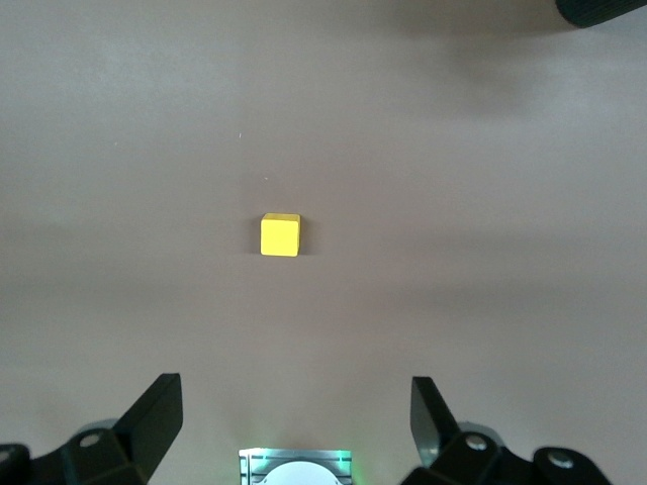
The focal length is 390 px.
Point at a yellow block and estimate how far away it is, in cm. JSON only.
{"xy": [279, 227], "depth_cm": 52.1}
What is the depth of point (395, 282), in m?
0.597
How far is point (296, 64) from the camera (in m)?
0.514
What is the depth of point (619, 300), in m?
0.607
